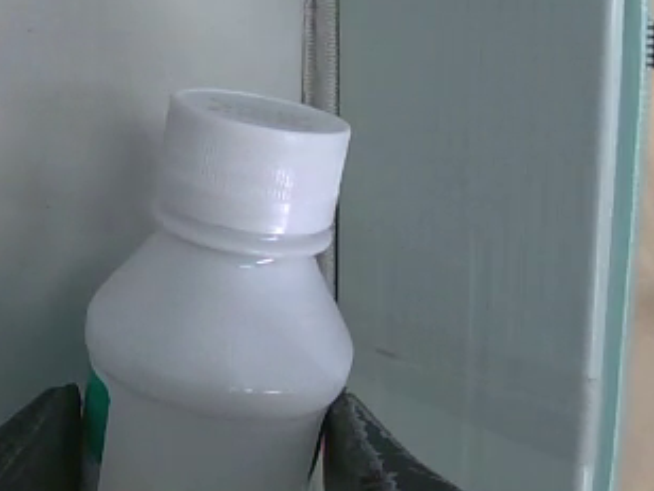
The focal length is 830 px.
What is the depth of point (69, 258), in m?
0.166
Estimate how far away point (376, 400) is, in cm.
19.8
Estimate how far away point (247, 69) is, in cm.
18.6
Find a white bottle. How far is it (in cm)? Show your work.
Pixel: (219, 343)
Endpoints: (91, 381), (334, 398)
Apparent size = sqrt((334 - 91)**2 + (398 - 381)**2) = 244 px
Physical size ~ 3.8 cm
Depth = focal length * physical size / apparent size = 830 * 3.8 / 244 = 12.9 cm
